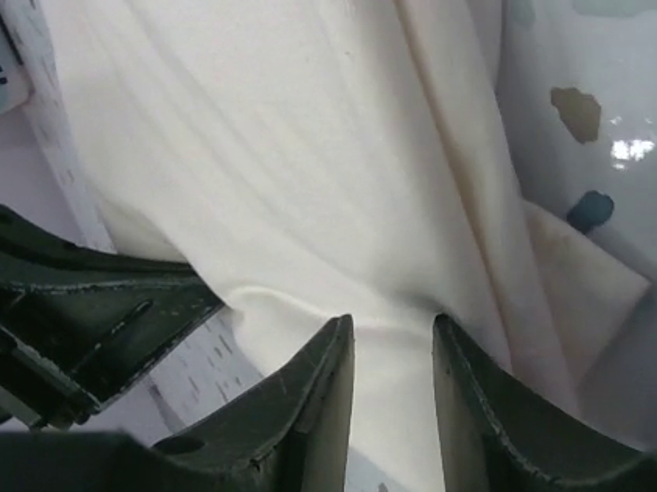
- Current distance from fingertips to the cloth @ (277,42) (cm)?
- 7.5 centimetres away.
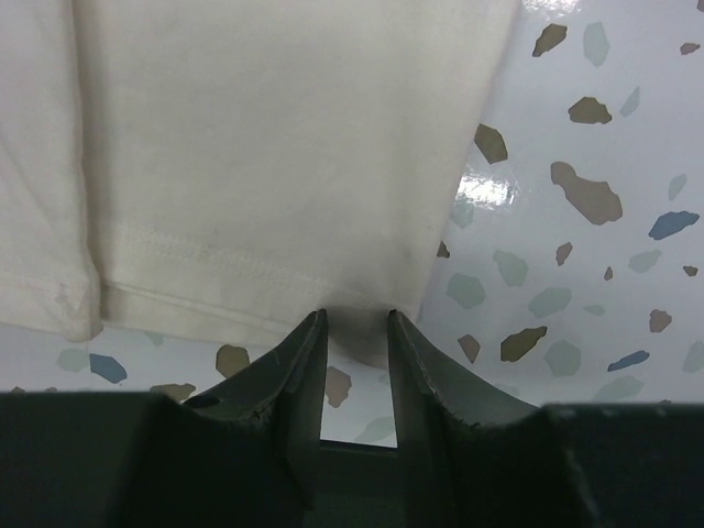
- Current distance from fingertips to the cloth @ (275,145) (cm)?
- 6.4 centimetres away.
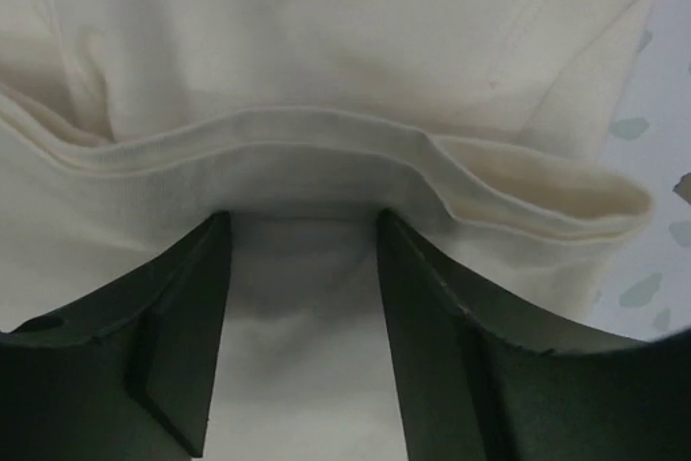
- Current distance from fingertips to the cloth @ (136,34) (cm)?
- 6.7 centimetres away.
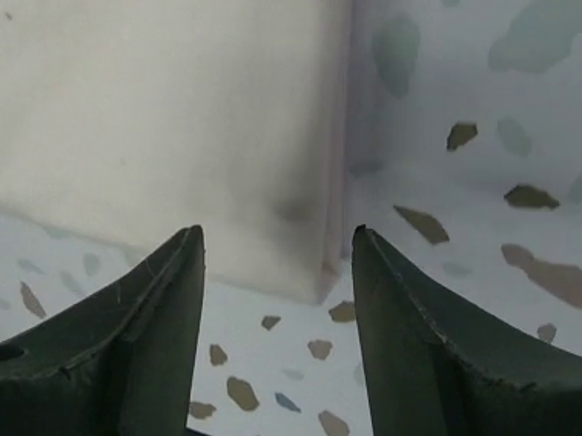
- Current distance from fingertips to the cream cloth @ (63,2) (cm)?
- 10.8 centimetres away.
